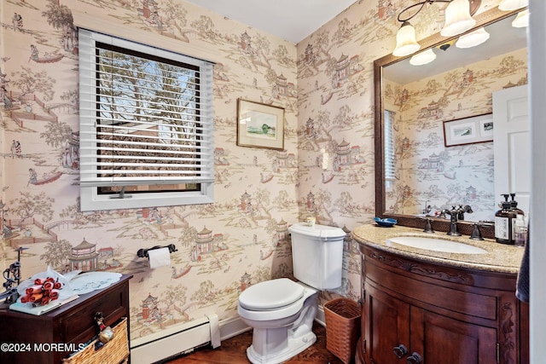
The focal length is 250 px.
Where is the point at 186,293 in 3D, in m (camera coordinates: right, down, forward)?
(-0.65, 0.84, 1.88)

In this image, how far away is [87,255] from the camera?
1.56 metres

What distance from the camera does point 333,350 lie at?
179 cm

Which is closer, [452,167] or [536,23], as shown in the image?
[536,23]

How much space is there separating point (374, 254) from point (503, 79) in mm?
1114

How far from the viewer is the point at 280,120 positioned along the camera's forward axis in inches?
95.0

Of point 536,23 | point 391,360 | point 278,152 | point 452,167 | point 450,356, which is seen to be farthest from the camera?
point 278,152

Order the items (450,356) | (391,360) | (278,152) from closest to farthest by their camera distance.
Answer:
(450,356) < (391,360) < (278,152)

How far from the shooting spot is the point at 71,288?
1.22m

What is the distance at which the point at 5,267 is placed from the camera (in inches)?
53.5

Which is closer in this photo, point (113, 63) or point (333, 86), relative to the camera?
point (113, 63)

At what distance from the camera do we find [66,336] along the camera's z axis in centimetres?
107

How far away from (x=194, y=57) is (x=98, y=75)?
2.15 feet

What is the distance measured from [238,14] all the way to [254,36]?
9.0 inches

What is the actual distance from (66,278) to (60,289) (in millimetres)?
112

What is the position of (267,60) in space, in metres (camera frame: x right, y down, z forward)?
(-0.05, -1.13, 2.33)

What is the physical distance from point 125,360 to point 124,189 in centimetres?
103

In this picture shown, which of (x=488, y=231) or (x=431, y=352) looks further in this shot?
(x=488, y=231)

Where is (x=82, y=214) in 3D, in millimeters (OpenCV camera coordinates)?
(-1186, 202, 1553)

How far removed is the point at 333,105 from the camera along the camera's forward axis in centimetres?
216

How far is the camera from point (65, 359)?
41.4 inches

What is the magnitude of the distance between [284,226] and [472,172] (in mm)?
1517

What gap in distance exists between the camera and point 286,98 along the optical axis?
247 centimetres
